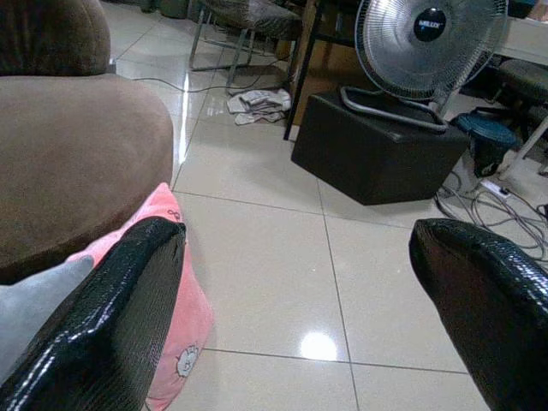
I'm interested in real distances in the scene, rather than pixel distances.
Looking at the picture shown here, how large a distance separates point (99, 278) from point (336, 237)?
1132 mm

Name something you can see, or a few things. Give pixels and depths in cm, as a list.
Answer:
- pink pillow [190, 315]: 67.7 cm

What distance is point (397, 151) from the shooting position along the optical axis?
46.77 inches

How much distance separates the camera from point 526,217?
1.528 meters

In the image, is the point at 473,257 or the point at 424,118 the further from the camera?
the point at 424,118

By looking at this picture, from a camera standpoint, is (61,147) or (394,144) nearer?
(61,147)

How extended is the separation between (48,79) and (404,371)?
1115 mm

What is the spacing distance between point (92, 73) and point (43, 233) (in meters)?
0.598

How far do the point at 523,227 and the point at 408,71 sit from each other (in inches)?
33.76

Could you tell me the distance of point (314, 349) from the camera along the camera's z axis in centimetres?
85.2

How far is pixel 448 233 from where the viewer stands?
0.086 metres

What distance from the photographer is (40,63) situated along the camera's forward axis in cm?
86.7

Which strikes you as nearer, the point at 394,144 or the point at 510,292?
the point at 510,292

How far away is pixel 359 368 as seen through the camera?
83.8 cm

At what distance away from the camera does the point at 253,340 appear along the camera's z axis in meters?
0.839

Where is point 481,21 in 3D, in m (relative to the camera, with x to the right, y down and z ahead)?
(0.658, -0.577, 1.107)

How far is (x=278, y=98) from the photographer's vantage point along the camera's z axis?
169.3cm

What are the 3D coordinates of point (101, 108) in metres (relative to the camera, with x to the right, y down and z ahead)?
(-0.371, -0.202, 0.742)
